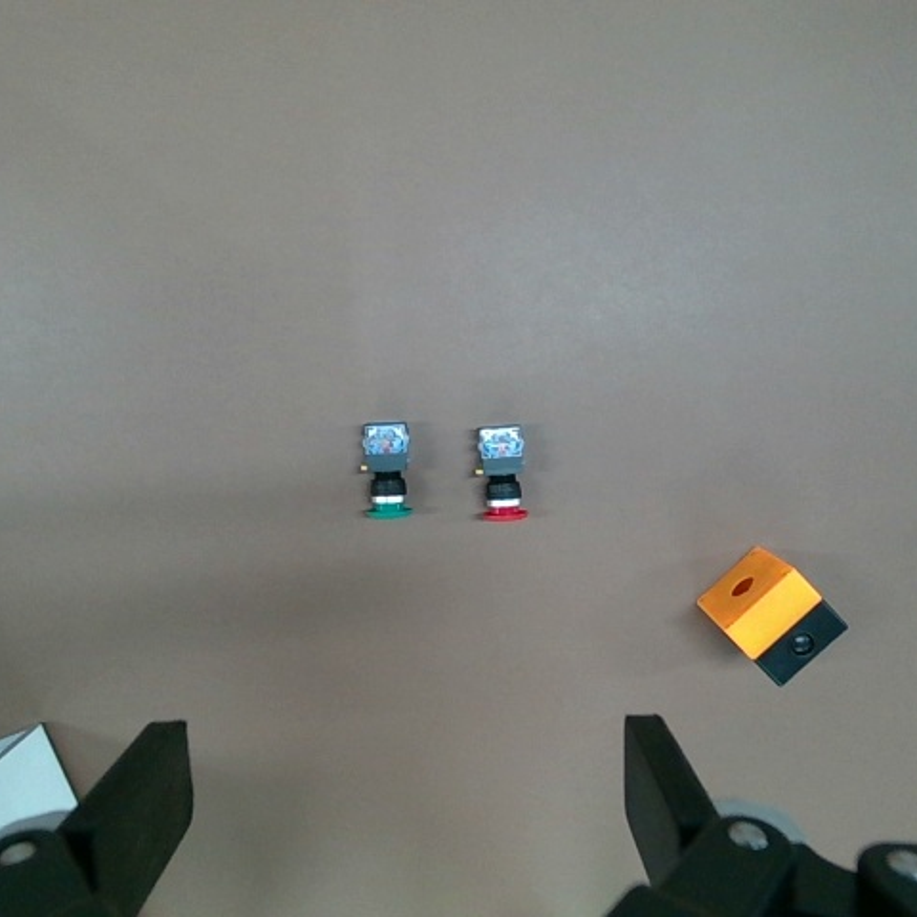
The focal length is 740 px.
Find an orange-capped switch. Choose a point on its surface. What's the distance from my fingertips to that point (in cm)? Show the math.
Where the fingertips would meet: at (408, 730), depth ≈ 16.4 cm
Orange-capped switch: at (768, 610), depth ≈ 56.5 cm
Forward = object depth - fingertip depth = 56.5 - 16.4 = 40.1 cm
Right of the fingertips ≈ 25.0 cm
Down from the fingertips ≈ 5.5 cm
Distance = sqrt(forward^2 + right^2 + down^2) = sqrt(40.1^2 + 25.0^2 + 5.5^2) = 47.6 cm
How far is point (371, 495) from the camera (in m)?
0.607
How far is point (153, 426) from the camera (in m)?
0.628
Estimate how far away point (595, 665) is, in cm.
65.3
